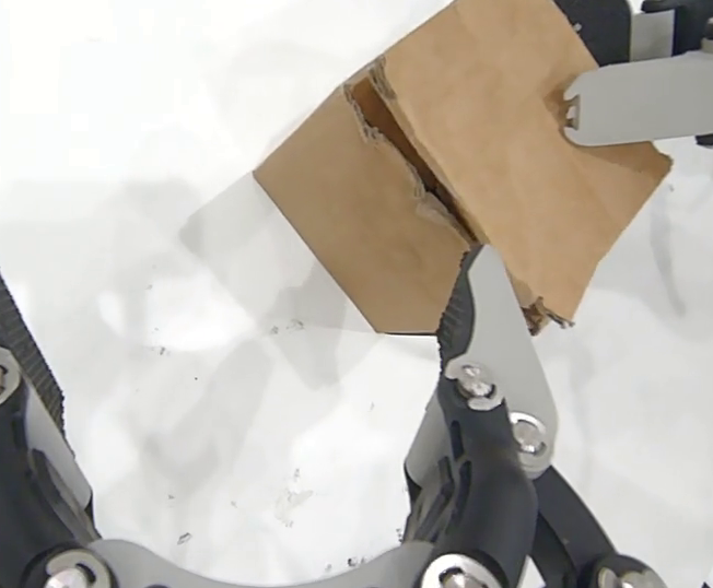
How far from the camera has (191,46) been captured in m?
0.186

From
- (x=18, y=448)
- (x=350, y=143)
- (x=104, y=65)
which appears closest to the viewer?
(x=18, y=448)

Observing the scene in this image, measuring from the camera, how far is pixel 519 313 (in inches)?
4.30

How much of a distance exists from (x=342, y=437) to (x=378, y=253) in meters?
0.073

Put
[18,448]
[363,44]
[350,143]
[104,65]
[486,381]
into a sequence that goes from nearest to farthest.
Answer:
[18,448], [486,381], [350,143], [104,65], [363,44]

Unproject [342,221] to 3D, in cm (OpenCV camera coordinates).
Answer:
(-0.5, -2.4, 17.7)

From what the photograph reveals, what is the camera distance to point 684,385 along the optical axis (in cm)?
28.7

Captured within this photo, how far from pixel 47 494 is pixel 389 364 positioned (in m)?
0.157

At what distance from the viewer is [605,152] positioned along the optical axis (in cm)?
16.9

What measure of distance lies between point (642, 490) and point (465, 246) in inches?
7.37

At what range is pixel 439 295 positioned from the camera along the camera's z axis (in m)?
0.174

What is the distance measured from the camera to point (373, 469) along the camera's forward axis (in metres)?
0.208

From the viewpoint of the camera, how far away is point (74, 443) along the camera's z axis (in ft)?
0.529

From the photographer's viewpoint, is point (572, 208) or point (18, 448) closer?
point (18, 448)

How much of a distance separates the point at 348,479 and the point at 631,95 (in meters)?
0.156

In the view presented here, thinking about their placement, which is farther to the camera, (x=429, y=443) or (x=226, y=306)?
(x=226, y=306)

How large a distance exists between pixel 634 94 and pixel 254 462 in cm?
16.6

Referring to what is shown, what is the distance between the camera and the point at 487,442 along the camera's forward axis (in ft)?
0.277

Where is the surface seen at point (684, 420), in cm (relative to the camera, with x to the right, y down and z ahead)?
(15.9, 6.1, 28.5)

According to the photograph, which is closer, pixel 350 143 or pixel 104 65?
pixel 350 143

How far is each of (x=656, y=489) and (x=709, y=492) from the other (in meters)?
0.039

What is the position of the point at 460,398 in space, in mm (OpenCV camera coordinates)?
(17, 17, 93)

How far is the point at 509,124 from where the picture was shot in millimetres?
150
